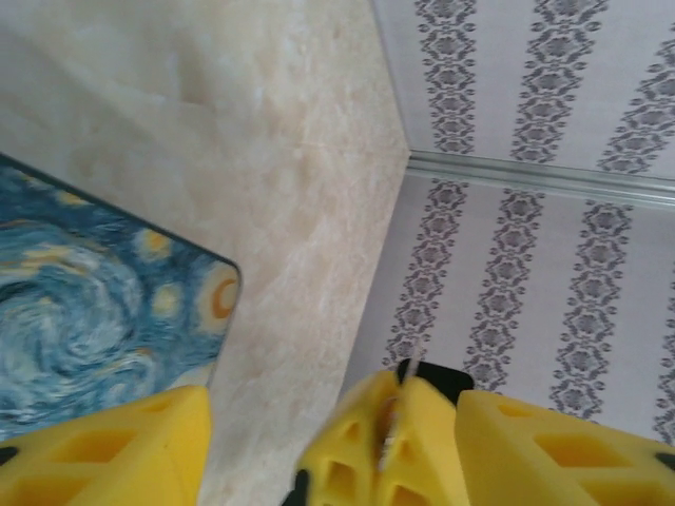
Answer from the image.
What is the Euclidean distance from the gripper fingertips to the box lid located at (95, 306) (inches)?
3.5 inches.
